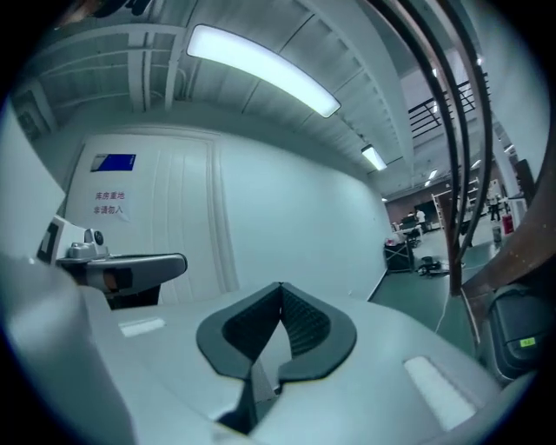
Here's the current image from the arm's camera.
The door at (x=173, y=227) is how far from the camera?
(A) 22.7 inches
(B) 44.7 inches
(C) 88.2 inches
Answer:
A
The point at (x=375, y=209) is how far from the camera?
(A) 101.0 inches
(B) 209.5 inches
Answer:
A
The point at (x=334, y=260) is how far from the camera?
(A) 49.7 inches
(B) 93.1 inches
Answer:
A
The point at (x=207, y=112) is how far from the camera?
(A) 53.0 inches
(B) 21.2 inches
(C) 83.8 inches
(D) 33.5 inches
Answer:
D
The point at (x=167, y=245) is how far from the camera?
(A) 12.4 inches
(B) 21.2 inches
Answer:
B
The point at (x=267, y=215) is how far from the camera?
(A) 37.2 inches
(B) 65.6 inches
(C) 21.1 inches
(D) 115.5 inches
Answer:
A
